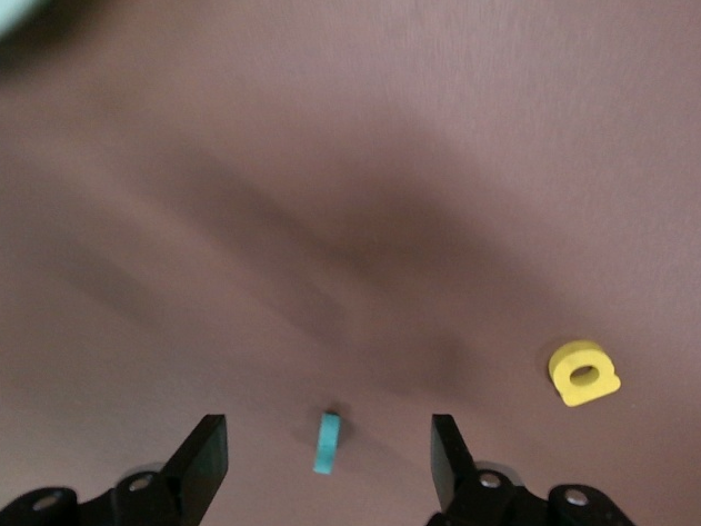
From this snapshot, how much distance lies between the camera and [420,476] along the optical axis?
21.3 cm

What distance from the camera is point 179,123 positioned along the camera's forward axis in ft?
0.548

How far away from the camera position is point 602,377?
176 millimetres

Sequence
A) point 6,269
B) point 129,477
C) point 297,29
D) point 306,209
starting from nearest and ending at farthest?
point 129,477 → point 297,29 → point 306,209 → point 6,269

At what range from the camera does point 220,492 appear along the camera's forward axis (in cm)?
23.3

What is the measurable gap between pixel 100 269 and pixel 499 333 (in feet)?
0.584

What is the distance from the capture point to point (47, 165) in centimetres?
17.9

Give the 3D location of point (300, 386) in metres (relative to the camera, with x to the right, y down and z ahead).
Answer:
(-0.024, 0.058, 0.203)

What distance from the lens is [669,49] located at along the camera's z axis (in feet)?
0.460

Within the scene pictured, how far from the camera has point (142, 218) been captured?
0.182m

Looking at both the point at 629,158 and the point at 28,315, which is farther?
the point at 28,315

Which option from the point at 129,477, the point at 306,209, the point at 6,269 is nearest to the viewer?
the point at 129,477

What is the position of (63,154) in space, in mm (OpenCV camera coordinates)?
(-117, -44, 176)

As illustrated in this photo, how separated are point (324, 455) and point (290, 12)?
0.605ft

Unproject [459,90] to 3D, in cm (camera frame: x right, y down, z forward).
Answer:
(3.9, -6.1, 15.2)

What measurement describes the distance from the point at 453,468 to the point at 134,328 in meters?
0.157

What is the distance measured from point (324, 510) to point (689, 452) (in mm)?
178

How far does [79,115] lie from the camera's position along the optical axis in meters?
0.170

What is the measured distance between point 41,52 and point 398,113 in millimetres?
135

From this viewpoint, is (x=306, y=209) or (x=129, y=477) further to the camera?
(x=306, y=209)

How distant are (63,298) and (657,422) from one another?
276mm

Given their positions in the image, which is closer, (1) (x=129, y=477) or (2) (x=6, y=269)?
(1) (x=129, y=477)

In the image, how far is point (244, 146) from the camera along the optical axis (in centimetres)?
16.7
